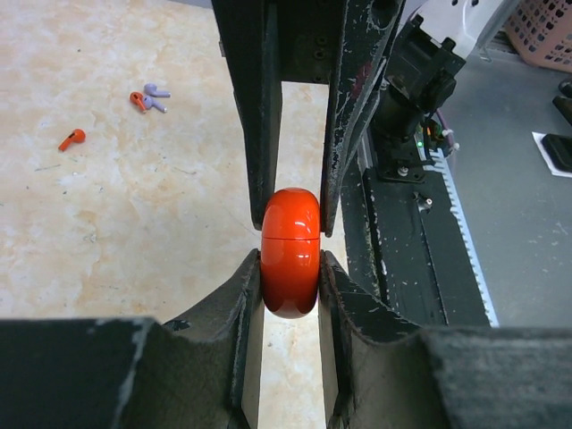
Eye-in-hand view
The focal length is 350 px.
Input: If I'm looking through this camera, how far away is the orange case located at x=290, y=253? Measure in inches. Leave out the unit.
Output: 4.4
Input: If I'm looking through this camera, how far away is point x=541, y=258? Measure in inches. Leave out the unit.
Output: 17.5
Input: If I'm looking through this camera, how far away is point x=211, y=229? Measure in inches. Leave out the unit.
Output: 14.7
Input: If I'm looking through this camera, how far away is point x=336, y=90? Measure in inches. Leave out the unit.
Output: 4.5
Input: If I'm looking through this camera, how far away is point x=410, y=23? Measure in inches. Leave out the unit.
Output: 15.3
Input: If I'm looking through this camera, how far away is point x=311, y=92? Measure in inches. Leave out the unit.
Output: 20.9
